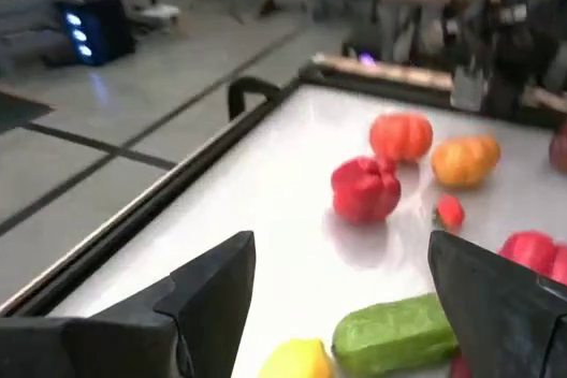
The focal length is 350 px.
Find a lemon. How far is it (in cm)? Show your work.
Pixel: (299, 360)
Edge pixels: (267, 357), (330, 357)
Size in pixels = 330 - 267 = 63 px
Physical size ≈ 4.5 cm
Depth = focal length · physical size / size in pixels = 350 · 4.5 / 63 = 25.0 cm
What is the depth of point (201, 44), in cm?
329.4
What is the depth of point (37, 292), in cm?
31.5
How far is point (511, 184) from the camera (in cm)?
46.3
